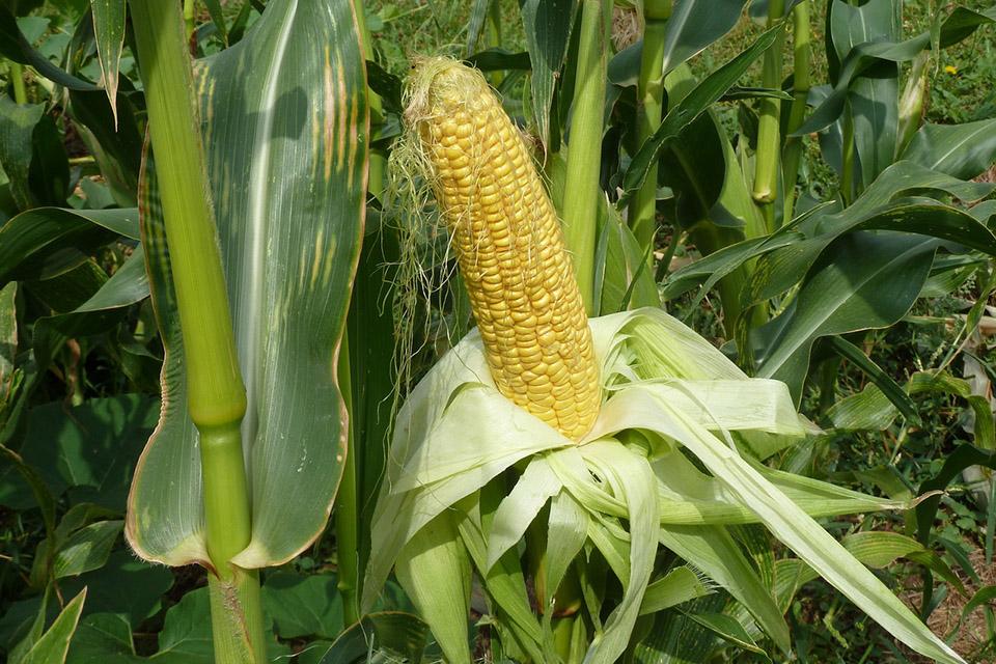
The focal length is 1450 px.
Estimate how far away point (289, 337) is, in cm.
71.1
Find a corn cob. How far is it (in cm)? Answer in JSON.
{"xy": [505, 248], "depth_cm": 68.4}
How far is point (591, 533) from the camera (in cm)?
75.6
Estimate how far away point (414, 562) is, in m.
0.78
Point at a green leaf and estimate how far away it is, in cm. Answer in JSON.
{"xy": [691, 112], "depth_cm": 82.7}
